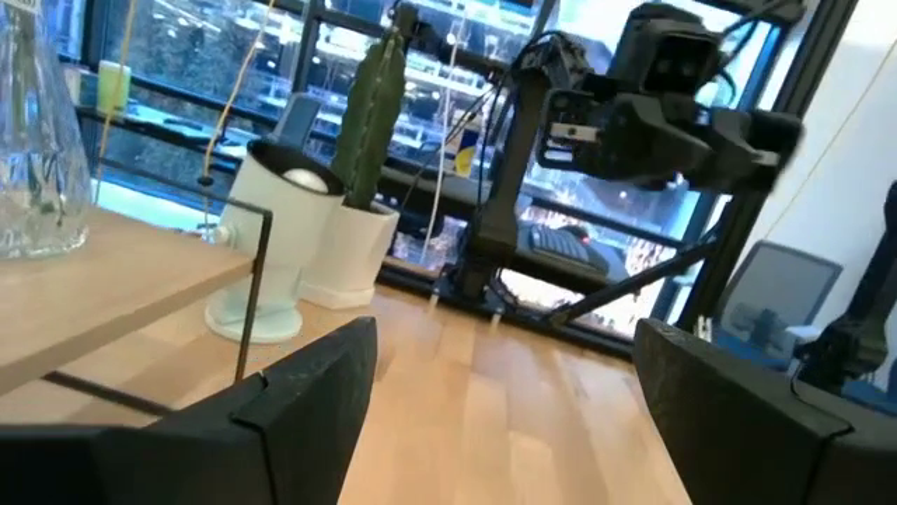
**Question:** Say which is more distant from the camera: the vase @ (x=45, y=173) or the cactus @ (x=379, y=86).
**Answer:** The cactus.

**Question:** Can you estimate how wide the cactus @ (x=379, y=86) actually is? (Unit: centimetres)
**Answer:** 6.4 cm.

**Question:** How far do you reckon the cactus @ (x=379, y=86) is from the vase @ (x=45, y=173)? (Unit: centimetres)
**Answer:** 42.3 cm.

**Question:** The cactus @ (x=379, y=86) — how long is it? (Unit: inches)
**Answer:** 9.2 in.

